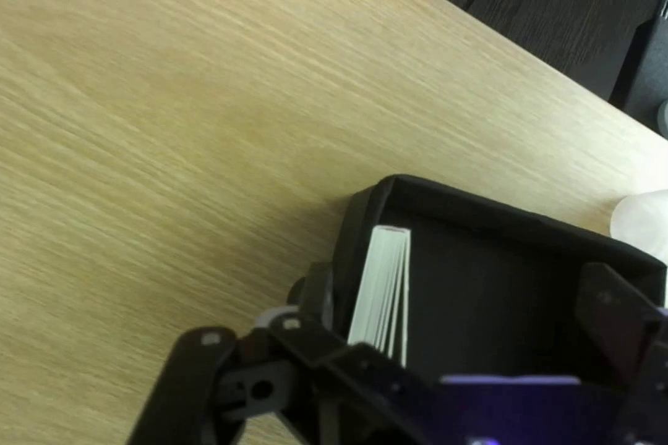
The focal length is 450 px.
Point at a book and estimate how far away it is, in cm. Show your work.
Pixel: (383, 280)
Edges: (357, 293), (409, 296)
Size in pixels = √((409 − 357)² + (296 − 293)²) = 52 px
True size ≈ 1.9 cm
Distance from the camera = focal length × true size / size in pixels = 450 × 1.9 / 52 = 16.4 cm
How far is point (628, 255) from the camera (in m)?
0.241
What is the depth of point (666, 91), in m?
0.615
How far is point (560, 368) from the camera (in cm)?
28.9
